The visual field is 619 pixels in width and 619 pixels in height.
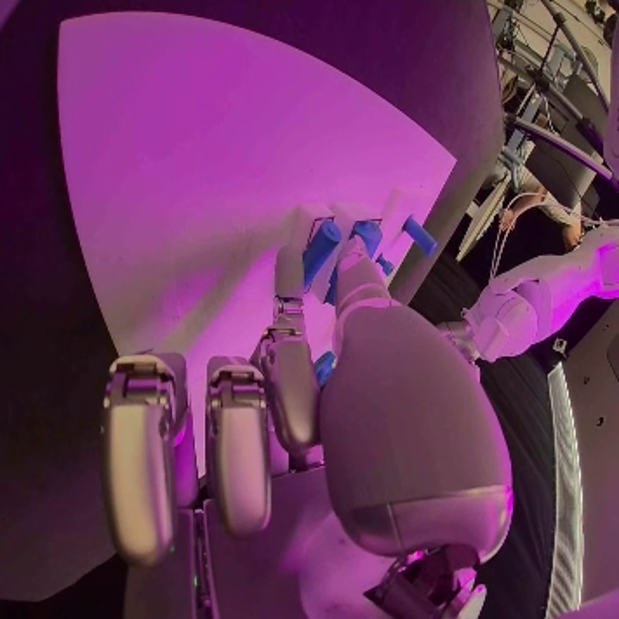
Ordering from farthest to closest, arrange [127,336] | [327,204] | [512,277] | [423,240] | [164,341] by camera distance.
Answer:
[512,277] → [423,240] → [327,204] → [164,341] → [127,336]

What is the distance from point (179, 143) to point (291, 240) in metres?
0.087

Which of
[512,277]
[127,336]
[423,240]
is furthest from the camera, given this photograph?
[512,277]

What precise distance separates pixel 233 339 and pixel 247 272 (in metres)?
0.050

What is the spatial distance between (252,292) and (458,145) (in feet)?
1.027

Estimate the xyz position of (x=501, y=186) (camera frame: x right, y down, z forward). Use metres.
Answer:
(1.278, -0.696, 1.190)

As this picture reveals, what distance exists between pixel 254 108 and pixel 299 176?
0.044m

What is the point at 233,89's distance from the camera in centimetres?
7.5

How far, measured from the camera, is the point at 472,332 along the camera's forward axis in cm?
34.5

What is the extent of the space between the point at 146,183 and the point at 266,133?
0.178 ft

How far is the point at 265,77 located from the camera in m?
0.080

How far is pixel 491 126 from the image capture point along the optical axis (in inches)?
12.16

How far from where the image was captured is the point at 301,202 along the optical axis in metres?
0.138

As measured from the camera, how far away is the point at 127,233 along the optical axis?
7.7 centimetres

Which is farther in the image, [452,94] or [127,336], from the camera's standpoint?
[452,94]

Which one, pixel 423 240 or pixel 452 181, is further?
pixel 452 181

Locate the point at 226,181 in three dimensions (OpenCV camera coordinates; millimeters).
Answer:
(-37, -46, 97)

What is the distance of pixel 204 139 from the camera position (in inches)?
3.14

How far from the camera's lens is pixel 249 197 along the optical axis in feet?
0.364

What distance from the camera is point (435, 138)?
203 millimetres

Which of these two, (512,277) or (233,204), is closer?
(233,204)

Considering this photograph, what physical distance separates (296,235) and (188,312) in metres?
0.075

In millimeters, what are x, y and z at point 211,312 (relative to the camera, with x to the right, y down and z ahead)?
(-60, 1, 137)
